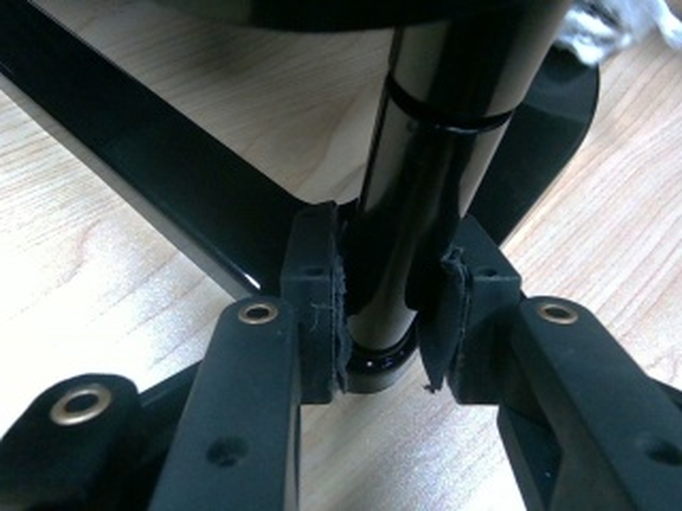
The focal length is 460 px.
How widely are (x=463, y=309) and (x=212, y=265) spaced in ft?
0.211

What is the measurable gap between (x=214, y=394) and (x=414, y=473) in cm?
6.3

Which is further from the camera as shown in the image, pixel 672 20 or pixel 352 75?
pixel 672 20

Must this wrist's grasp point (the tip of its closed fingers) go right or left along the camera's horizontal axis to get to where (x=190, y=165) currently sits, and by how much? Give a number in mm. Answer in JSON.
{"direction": "left", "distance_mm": 51}

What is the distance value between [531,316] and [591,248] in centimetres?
8.7

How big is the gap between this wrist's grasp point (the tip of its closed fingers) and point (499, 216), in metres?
0.046

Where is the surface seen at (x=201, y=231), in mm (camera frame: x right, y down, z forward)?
(-33, -6, 111)

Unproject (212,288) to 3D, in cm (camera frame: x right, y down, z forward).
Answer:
(-3.4, 0.9, 12.3)

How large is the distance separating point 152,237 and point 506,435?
10.3cm

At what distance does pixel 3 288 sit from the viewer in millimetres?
118

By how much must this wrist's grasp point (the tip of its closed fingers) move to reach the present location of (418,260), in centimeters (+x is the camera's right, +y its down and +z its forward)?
(0.2, -0.1, -3.0)

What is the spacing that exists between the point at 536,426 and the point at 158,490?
0.054 meters

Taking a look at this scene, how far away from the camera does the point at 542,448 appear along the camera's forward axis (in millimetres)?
68

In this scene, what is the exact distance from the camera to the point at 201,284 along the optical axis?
124mm

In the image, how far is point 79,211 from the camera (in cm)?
13.3

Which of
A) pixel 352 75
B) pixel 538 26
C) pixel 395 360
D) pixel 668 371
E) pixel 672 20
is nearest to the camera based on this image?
pixel 538 26

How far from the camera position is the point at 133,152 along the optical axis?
0.122 meters

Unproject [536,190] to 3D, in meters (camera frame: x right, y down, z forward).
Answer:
(0.063, -0.021, 0.148)

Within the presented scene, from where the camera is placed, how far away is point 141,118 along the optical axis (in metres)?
0.129

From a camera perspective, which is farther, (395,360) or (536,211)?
(536,211)

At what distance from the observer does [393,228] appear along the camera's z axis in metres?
0.077

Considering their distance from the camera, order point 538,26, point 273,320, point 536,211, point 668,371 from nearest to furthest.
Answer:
point 538,26, point 273,320, point 668,371, point 536,211

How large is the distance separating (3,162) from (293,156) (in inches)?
3.45

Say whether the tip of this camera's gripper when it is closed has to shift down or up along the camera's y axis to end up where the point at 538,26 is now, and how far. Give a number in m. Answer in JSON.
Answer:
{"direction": "up", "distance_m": 0.027}

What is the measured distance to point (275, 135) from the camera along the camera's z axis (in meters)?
0.159

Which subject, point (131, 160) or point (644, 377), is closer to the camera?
point (644, 377)

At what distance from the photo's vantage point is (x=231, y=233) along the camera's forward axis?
0.351 feet
